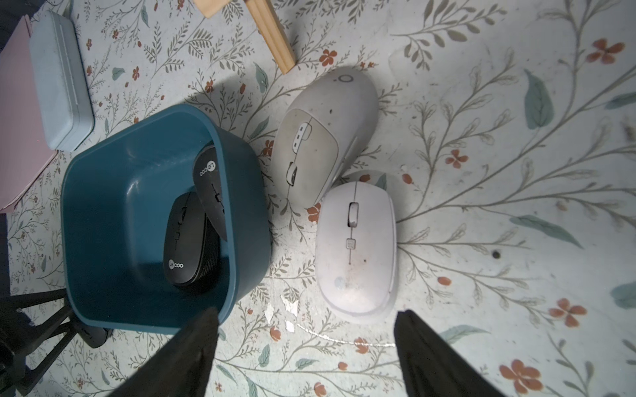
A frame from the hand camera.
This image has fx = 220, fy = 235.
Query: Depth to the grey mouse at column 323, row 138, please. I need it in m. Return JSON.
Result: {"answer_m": 0.153}
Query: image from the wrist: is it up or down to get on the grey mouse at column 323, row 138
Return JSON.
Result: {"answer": "up"}
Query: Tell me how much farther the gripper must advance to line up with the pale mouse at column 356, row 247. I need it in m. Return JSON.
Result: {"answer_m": 0.060}
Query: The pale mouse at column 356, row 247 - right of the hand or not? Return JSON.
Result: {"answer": true}
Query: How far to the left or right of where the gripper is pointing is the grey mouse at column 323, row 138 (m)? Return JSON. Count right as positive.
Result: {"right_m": 0.009}
